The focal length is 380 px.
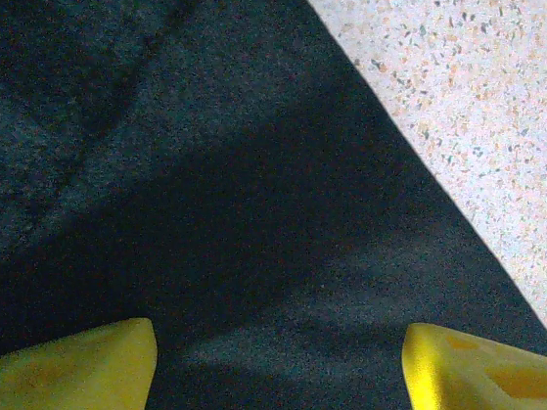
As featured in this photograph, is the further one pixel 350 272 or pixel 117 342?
pixel 350 272

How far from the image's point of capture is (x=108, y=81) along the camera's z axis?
8.1cm

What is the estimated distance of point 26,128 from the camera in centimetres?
7.6

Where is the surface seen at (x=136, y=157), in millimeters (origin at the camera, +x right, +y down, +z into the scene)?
(-31, -11, 87)

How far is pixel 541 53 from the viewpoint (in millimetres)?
159

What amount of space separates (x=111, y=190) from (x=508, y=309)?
19.4 cm

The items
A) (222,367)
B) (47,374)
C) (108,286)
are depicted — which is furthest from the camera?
(222,367)

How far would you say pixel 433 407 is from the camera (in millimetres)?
77

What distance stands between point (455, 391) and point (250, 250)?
5.9 cm

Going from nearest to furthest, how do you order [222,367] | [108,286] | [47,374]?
[47,374] → [108,286] → [222,367]

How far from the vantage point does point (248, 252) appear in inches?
4.21

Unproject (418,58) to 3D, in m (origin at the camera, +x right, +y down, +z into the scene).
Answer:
(0.048, -0.048, 0.125)

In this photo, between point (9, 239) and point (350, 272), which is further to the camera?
point (350, 272)

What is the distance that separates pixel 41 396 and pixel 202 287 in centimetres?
4.7

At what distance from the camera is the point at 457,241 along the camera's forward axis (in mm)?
156

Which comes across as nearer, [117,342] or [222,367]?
[117,342]

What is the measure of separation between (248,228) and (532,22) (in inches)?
5.72

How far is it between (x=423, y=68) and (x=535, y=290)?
5.75 inches

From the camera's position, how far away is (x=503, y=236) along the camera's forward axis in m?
0.173

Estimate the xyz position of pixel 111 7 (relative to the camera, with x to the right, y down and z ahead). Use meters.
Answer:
(-0.034, -0.041, 0.078)

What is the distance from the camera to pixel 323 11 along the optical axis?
104mm

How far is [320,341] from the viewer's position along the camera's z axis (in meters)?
0.128

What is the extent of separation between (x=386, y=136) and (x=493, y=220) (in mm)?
79
